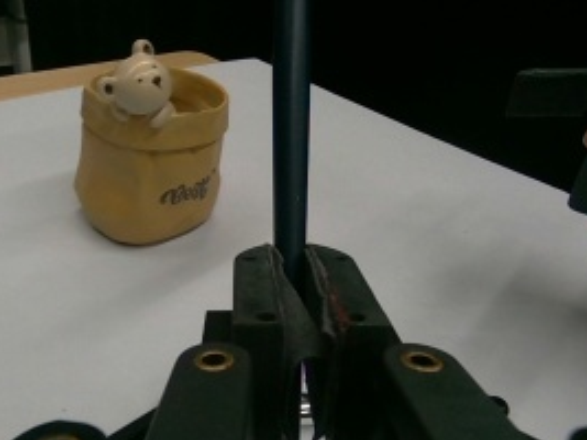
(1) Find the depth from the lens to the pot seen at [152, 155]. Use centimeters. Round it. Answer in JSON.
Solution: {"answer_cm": 24}
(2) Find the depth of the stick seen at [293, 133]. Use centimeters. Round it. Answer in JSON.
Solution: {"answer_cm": 8}
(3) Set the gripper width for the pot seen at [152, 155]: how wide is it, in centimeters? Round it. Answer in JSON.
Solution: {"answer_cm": 7}
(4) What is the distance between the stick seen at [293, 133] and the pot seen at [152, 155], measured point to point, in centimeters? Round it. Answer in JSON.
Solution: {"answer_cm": 17}
